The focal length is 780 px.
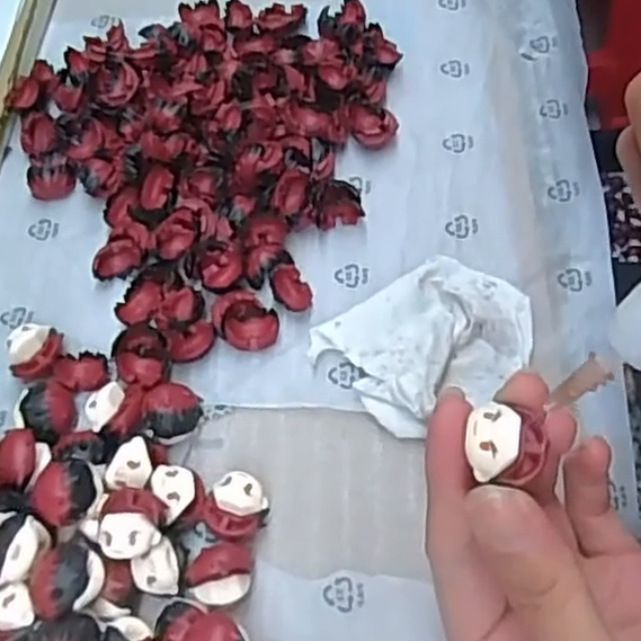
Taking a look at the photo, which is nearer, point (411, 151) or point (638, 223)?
point (411, 151)

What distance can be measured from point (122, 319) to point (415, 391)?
0.362 ft

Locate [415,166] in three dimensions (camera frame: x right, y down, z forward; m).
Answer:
(0.039, -0.065, 0.312)

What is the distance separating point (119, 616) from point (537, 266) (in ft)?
0.597

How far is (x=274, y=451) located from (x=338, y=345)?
0.042 metres

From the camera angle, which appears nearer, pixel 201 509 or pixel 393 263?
pixel 201 509

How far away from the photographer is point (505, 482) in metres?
0.184

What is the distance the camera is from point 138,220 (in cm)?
30.2

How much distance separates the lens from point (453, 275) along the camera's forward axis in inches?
11.27

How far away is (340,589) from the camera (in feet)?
0.828

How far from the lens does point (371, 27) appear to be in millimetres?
333

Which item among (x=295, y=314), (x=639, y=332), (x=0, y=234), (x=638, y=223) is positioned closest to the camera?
(x=639, y=332)

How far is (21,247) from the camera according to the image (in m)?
0.317

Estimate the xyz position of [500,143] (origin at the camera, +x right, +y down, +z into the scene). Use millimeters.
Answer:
(75, -75, 314)

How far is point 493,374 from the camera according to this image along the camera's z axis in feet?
0.883

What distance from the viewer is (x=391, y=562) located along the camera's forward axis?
253 millimetres

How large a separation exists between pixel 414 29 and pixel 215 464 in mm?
202

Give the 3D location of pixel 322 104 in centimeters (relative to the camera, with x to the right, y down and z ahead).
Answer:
(0.1, -9.3, 32.1)

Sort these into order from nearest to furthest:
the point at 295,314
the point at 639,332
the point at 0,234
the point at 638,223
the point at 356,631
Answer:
the point at 639,332 → the point at 356,631 → the point at 295,314 → the point at 0,234 → the point at 638,223

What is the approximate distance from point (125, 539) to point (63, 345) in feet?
0.271

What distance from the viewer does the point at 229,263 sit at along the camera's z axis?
29.0 cm

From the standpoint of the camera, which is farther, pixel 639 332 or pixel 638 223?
pixel 638 223

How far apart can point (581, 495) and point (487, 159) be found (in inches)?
5.48
